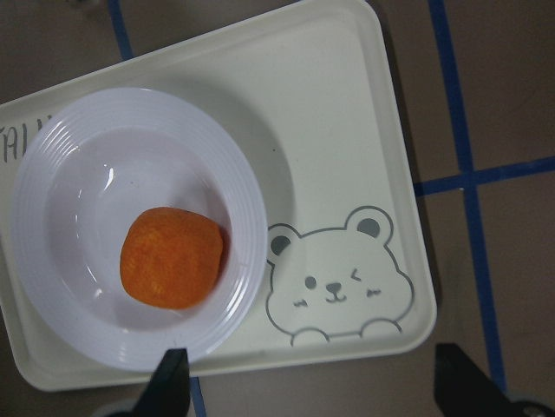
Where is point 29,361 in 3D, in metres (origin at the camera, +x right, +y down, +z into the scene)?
(-0.235, 0.144, 0.377)

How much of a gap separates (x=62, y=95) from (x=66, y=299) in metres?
0.176

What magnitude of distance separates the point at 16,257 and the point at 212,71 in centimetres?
22.8

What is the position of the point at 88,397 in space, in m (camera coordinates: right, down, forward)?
(-0.178, 0.176, 0.374)

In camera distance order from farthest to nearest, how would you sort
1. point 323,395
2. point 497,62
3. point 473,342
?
point 323,395
point 473,342
point 497,62

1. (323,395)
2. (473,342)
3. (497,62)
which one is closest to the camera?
(497,62)

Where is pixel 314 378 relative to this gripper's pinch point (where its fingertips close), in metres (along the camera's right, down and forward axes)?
(0.016, 0.078, 0.163)

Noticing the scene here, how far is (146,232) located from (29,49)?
0.213 m

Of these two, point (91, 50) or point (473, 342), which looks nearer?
point (473, 342)

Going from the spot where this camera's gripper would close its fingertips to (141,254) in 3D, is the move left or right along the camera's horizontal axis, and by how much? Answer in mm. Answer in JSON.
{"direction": "left", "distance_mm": 105}

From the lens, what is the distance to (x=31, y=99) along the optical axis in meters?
0.346

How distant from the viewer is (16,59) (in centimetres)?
35.3

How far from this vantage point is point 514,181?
27.7 centimetres

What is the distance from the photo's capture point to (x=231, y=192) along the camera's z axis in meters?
0.311

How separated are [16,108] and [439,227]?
36.5 centimetres

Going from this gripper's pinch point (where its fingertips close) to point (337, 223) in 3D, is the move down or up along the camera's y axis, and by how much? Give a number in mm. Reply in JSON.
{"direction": "up", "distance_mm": 46}

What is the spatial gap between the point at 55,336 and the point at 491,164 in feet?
1.297

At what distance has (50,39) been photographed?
0.343 m

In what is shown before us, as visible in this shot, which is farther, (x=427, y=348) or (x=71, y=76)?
(x=71, y=76)

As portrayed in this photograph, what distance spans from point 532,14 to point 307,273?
0.236 metres

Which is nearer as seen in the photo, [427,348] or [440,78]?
[440,78]

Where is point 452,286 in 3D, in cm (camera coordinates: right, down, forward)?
(12.6, 5.6, 29.3)

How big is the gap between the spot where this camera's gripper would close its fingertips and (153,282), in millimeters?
150

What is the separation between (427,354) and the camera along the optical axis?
11.90 inches

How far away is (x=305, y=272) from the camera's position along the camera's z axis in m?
0.315

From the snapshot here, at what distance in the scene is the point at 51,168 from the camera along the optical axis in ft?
1.071

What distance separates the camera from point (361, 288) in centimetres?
30.6
